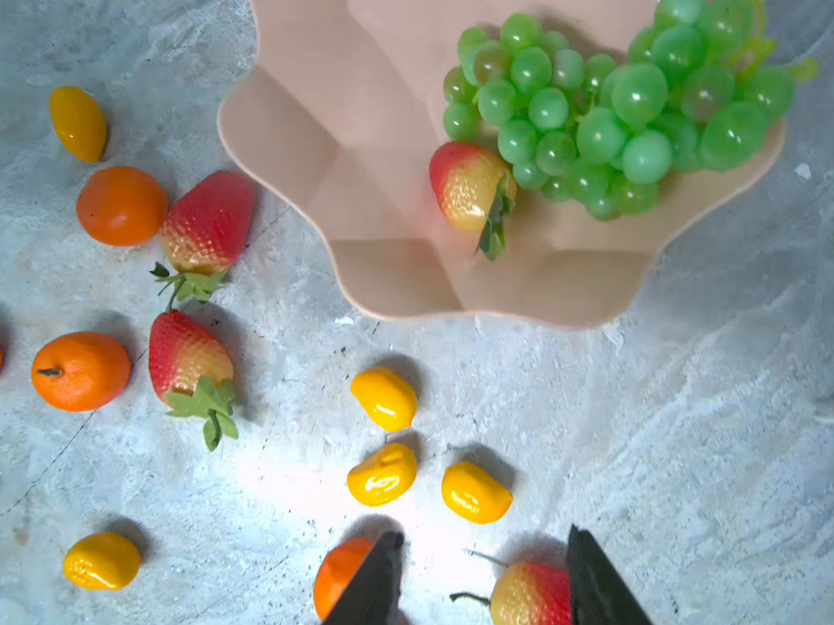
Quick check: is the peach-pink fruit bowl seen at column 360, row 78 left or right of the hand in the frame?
left
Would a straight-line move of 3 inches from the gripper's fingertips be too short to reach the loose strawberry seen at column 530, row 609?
yes
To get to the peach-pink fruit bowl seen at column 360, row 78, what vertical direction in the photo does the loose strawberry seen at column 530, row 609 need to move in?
up
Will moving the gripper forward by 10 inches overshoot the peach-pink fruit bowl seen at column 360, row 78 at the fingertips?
yes
